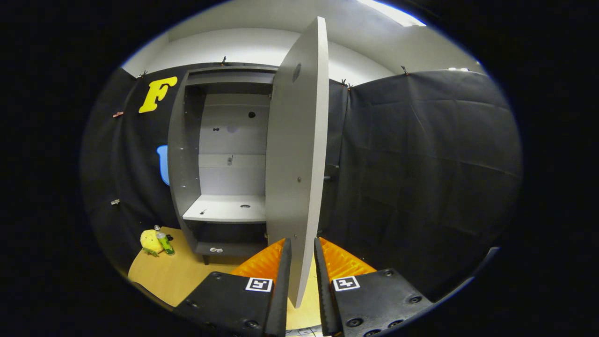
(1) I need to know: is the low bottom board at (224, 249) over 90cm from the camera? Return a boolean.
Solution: false
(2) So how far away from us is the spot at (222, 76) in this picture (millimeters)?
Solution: 371mm
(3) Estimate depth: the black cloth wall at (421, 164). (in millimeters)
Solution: 647mm
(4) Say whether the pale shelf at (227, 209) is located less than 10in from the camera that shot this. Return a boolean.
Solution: false
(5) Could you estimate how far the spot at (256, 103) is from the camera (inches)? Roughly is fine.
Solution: 27in
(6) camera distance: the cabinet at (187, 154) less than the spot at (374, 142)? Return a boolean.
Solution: true
